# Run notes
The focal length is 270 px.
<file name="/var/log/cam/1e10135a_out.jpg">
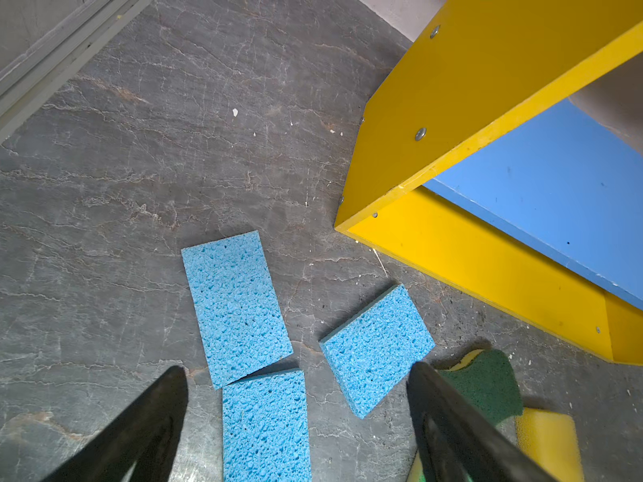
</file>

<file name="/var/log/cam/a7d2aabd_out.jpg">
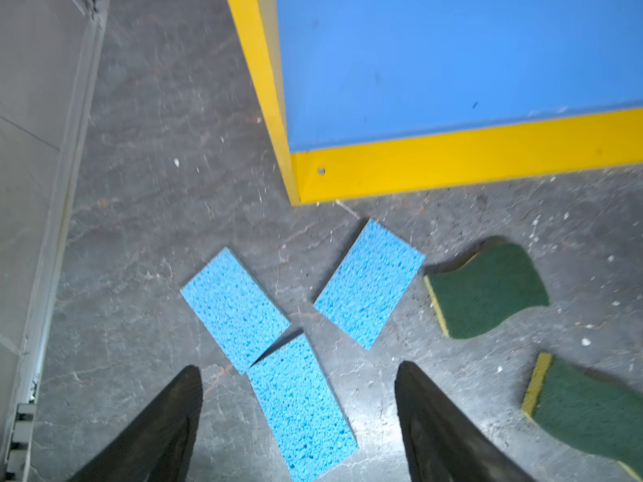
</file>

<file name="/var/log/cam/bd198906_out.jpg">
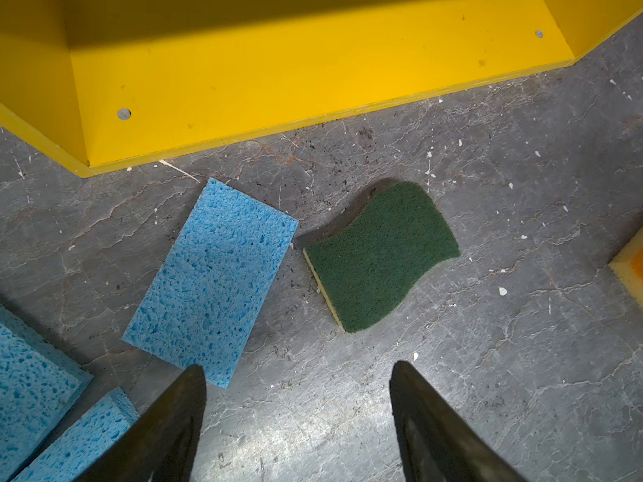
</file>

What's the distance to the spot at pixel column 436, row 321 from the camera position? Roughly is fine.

23 cm.

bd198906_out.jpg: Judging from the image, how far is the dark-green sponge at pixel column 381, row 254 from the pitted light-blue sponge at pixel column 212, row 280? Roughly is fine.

12 cm.

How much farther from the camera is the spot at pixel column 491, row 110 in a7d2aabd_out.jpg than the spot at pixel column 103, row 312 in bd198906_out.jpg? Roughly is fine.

4 cm.

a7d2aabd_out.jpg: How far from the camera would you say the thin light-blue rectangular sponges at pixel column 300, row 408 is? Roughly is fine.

30 cm.

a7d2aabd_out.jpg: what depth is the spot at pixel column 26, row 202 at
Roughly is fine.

36 cm.

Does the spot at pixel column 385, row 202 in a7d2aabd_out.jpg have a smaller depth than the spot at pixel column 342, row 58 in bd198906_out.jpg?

No.

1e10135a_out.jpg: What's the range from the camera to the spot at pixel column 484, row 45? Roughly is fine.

19 cm.

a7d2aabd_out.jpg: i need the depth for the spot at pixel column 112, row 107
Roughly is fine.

38 cm.

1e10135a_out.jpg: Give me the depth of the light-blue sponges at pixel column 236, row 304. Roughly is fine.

25 cm.

